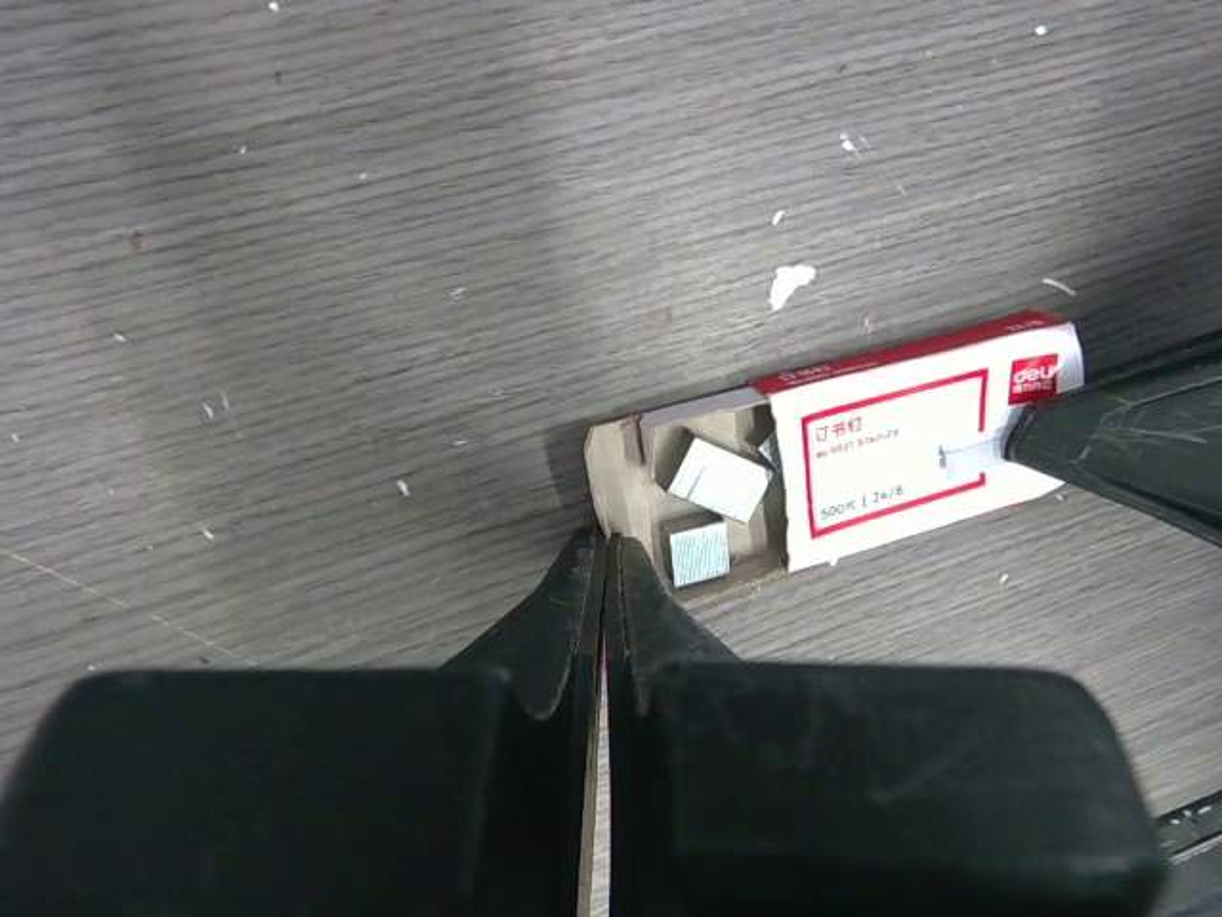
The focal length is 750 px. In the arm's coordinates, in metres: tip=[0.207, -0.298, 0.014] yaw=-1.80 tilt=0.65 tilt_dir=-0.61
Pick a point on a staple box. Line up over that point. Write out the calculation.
Staple box: at (898, 449)
Where the gripper would land: (597, 542)
Offset right in the image ~ 0.059 m
Offset up in the image ~ 0.019 m
Image right, in the arm's axes = (cos(yaw), sin(yaw)) = (cos(-1.80), sin(-1.80)) = (-0.227, -0.974)
Image up, in the arm's axes = (-sin(yaw), cos(yaw)) = (0.974, -0.227)
Move = offset right * image right + offset up * image up = 0.059 * (-0.227, -0.974) + 0.019 * (0.974, -0.227) = (0.005, -0.062) m
Target = tip + move = (0.207, -0.298) + (0.005, -0.062) = (0.212, -0.360) m
Distance to move = sqrt(0.005**2 + (-0.062)**2) = 0.062 m
Lined up to begin with (within 0.02 m)? 0.062 >= 0.02, so no
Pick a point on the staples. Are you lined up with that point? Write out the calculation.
Staples: at (716, 478)
Where the gripper would land: (597, 542)
Offset right in the image ~ 0.022 m
Offset up in the image ~ 0.014 m
Image right, in the arm's axes = (cos(yaw), sin(yaw)) = (cos(-1.80), sin(-1.80)) = (-0.227, -0.974)
Image up, in the arm's axes = (-sin(yaw), cos(yaw)) = (0.974, -0.227)
Move = offset right * image right + offset up * image up = 0.022 * (-0.227, -0.974) + 0.014 * (0.974, -0.227) = (0.009, -0.025) m
Target = tip + move = (0.207, -0.298) + (0.009, -0.025) = (0.216, -0.323) m
Distance to move = sqrt(0.009**2 + (-0.025)**2) = 0.027 m
Lined up (within 0.02 m)? 0.027 >= 0.02, so no
